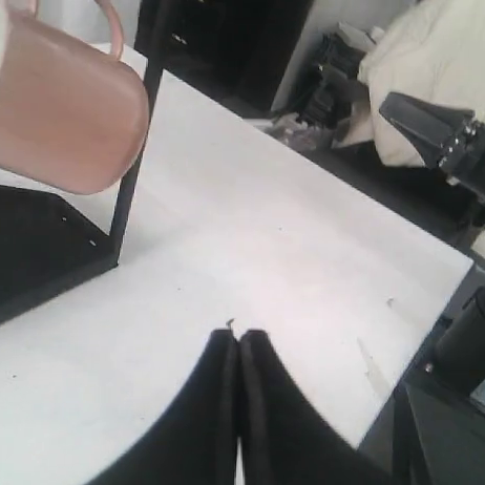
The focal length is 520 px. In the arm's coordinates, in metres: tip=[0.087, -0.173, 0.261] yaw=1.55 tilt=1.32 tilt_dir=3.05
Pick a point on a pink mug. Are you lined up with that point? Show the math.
Pink mug: pixel (40, 99)
Where the gripper would land if lowered straight down: below the image
Offset right in the image ≈ -0.090 m
Offset up in the image ≈ 0.159 m
Image right, in the arm's axes = (cos(yaw), sin(yaw)) = (cos(1.55), sin(1.55)) = (0.021, 1.000)
Image up, in the arm's axes = (-sin(yaw), cos(yaw)) = (-1.000, 0.021)
Move = offset right * image right + offset up * image up = -0.090 * (0.021, 1.000) + 0.159 * (-1.000, 0.021) = (-0.161, -0.087) m
Goal = tip + move = (0.087, -0.173) + (-0.161, -0.087) = (-0.074, -0.260) m
Distance to move = sqrt((-0.161)^2 + (-0.087)^2) = 0.183 m
Lined up (within 0.02 m)? 0.183 >= 0.02, so no
